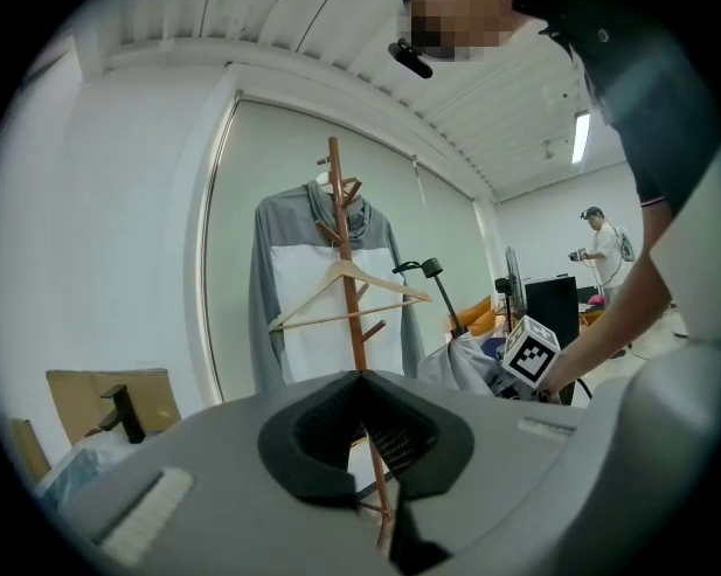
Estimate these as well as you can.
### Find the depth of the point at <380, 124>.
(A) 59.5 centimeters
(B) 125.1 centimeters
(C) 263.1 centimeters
B

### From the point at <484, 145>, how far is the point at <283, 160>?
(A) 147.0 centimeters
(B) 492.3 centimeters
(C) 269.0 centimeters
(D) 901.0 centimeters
C

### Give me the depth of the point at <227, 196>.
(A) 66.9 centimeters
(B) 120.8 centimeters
A

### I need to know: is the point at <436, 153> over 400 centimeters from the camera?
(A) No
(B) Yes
A

